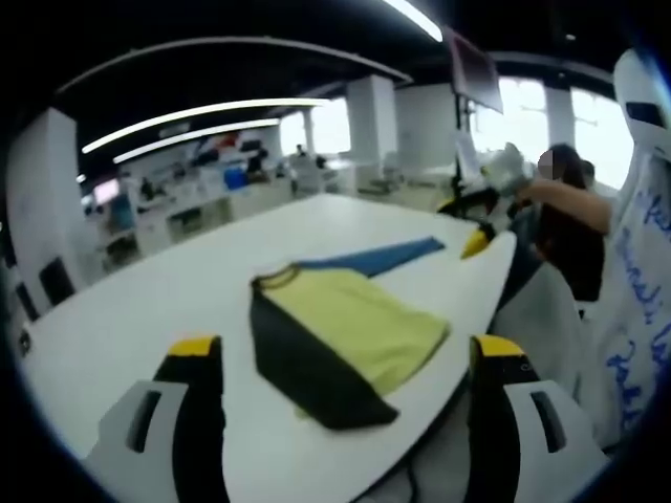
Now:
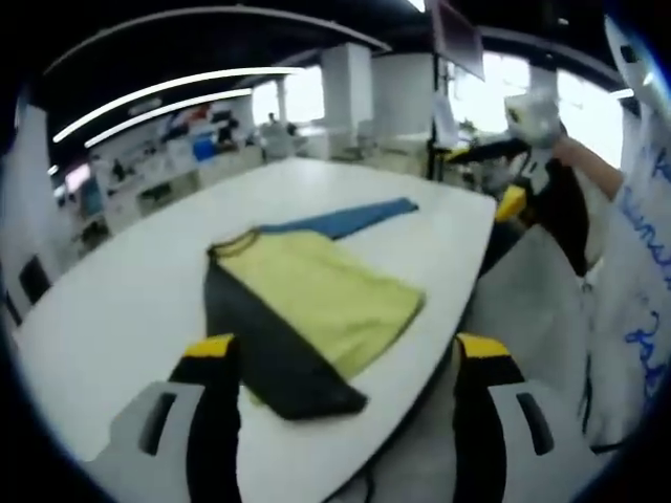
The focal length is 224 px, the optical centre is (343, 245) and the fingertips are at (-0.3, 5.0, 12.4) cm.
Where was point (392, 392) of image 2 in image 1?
[420, 406]
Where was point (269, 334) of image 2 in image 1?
[314, 358]
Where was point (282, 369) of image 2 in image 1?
[326, 387]
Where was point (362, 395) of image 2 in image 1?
[394, 409]
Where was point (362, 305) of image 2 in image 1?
[394, 334]
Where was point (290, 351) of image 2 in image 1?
[334, 372]
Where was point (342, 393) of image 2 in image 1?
[377, 407]
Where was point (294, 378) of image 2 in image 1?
[337, 395]
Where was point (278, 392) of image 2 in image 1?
[322, 406]
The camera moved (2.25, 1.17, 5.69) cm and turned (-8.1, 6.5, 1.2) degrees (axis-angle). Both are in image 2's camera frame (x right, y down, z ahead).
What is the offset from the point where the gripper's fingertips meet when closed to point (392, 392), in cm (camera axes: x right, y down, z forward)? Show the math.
Match in image 1: (420, 406)
Lens distortion: too large to triangulate
Depth by eye ≈ 22.0 cm
Right of the camera ≈ 5.8 cm
Down from the camera ≈ 17.6 cm
Offset = (right, down, depth) - fingertips = (5.8, 17.6, 22.0) - (-0.3, 5.0, 12.4) = (6.1, 12.6, 9.6) cm
Is that point where the fingertips would close? no
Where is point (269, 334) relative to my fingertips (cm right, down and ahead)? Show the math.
Match in image 1: (314, 358)
Lens distortion: too large to triangulate
Depth by eye ≈ 27.3 cm
Right of the camera ≈ -10.0 cm
Down from the camera ≈ 12.1 cm
Offset = (right, down, depth) - fingertips = (-10.0, 12.1, 27.3) - (-0.3, 5.0, 12.4) = (-9.7, 7.1, 14.9) cm
Is that point where the fingertips would close? no
